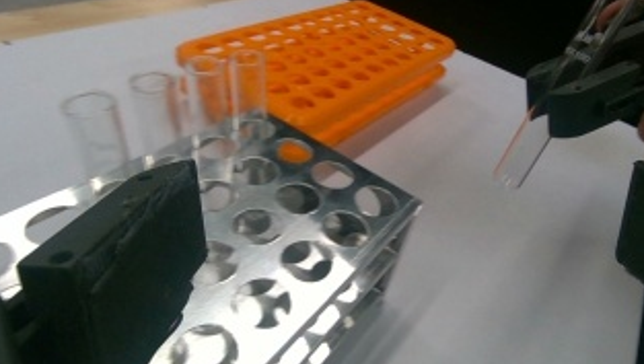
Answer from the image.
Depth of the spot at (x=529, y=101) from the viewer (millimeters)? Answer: 197 millimeters
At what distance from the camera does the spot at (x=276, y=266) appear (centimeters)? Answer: 15.8 centimeters
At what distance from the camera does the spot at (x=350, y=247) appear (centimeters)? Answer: 17.1 centimeters
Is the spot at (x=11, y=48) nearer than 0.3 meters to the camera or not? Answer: No
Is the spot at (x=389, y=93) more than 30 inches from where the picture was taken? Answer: No
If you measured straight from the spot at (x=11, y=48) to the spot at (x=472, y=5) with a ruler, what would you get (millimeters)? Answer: 991 millimeters
